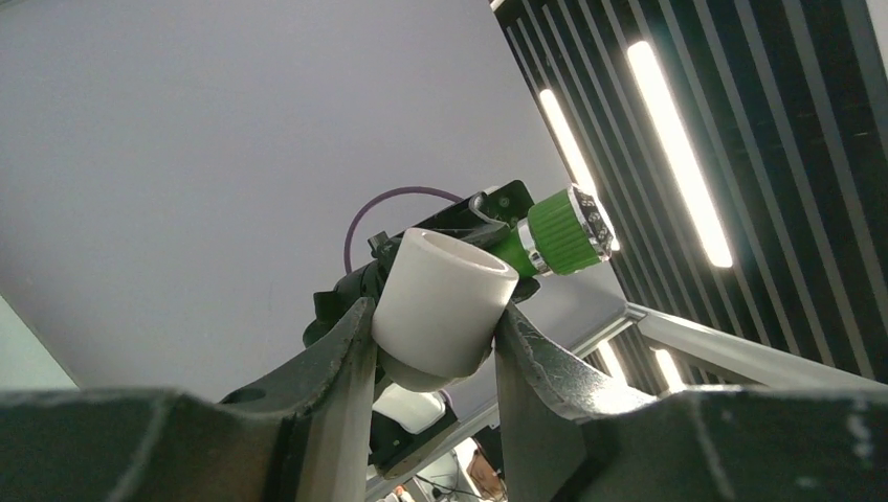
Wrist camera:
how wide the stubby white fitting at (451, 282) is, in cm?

3.2 centimetres

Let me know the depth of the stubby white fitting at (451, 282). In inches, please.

4.6 inches

